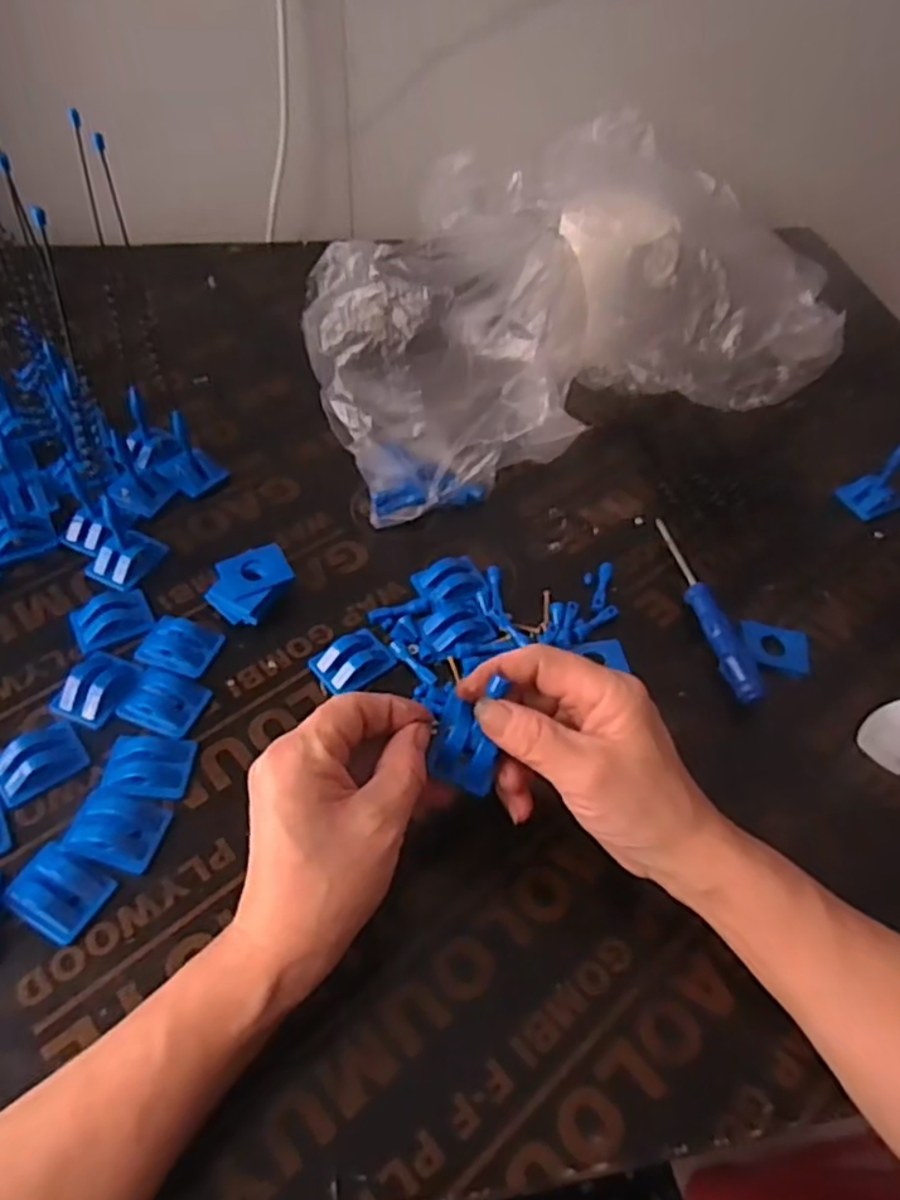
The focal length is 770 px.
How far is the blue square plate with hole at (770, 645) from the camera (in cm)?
49.0
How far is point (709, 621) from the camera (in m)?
0.49
